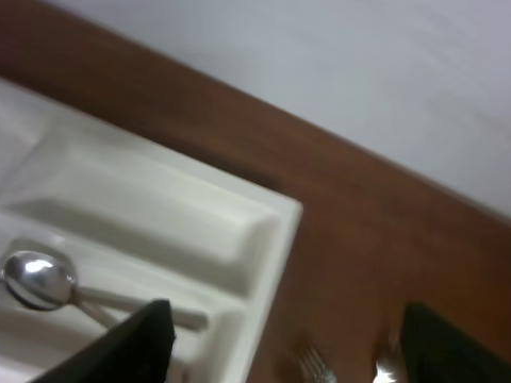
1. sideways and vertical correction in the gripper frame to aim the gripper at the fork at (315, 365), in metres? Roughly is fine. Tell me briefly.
Shift 0.03 metres to the right and 0.24 metres down.
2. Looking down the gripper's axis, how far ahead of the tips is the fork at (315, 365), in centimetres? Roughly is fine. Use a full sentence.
The fork at (315, 365) lies ahead of the gripper tips, along the gripper axis, by 18 centimetres.
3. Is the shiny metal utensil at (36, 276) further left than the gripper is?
Yes.
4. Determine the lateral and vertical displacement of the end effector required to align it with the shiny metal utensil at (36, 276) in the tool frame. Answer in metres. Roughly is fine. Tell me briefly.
You'd move 0.22 metres to the left and 0.13 metres down.
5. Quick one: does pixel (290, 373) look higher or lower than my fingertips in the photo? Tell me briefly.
Pixel (290, 373) is lower in the photo.
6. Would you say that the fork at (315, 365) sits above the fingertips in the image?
No.
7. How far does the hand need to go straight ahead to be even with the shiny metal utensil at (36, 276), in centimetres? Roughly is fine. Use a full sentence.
Counting only the direction the gripper points, the shiny metal utensil at (36, 276) is ahead of the jaw tips by 17 centimetres.
